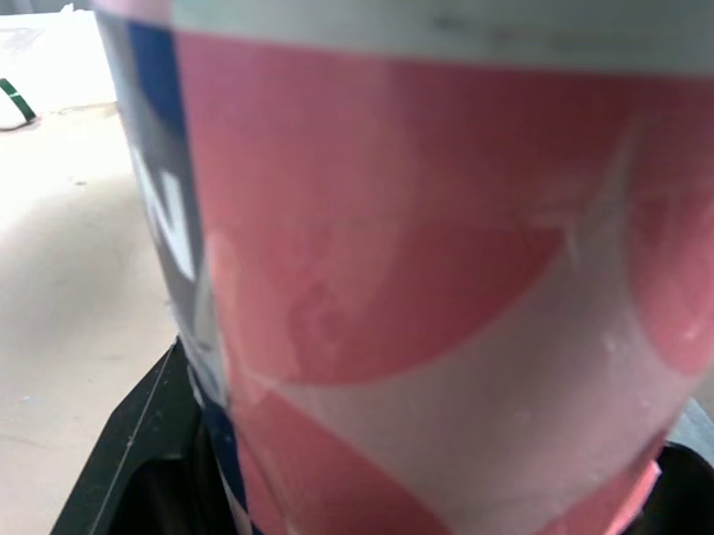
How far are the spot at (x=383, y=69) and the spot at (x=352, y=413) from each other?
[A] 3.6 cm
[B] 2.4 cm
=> [A]
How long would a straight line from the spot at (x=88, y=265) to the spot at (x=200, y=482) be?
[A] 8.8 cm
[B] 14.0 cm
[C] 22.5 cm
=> [B]
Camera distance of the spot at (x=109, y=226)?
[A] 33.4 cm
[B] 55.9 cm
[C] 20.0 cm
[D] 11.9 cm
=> [C]
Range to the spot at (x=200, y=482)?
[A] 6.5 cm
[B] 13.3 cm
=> [A]
